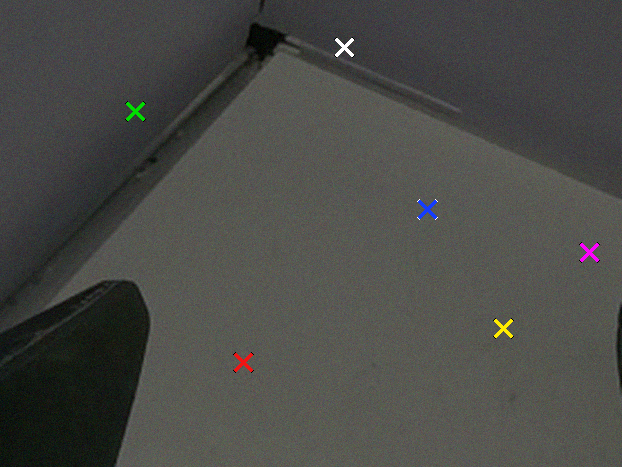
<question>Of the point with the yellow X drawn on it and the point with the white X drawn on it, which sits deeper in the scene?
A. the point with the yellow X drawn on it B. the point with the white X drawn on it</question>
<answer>B.</answer>
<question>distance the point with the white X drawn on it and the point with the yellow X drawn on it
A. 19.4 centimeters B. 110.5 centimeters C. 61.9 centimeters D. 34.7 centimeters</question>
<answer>D.</answer>
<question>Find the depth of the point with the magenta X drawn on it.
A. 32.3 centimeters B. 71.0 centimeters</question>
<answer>B.</answer>
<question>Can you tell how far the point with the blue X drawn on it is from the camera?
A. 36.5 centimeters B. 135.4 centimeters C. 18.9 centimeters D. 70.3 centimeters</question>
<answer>D.</answer>
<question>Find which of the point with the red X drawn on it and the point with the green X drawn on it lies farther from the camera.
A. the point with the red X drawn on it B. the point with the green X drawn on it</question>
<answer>B.</answer>
